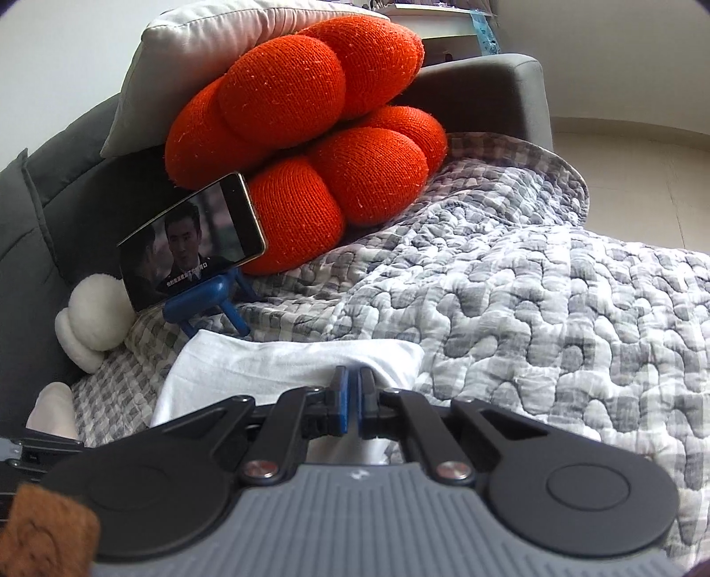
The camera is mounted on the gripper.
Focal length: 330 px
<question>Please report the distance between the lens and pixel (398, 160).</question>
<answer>30.3 centimetres</answer>
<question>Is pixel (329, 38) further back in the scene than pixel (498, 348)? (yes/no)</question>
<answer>yes</answer>
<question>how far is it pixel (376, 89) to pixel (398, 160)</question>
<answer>8.5 centimetres</answer>
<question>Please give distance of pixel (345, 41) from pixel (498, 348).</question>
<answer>30.2 centimetres</answer>
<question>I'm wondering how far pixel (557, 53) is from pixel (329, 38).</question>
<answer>173.3 centimetres</answer>
